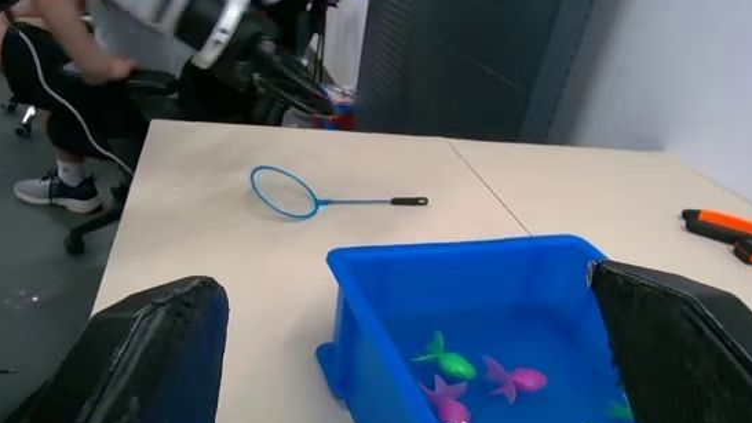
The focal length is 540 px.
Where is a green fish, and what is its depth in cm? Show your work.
Location: (452, 364)
Opposite edges: (427, 346), (469, 379)
Size in the image = √((469 - 427)² + (379 - 346)²) = 53 px
True size ≈ 3.5 cm
Distance from the camera = focal length · true size / size in the image = 540 · 3.5 / 53 = 35.7 cm
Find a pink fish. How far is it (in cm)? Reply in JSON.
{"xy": [452, 415], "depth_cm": 30.6}
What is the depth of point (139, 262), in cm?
41.5
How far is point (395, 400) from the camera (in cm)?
24.7
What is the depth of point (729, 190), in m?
0.767
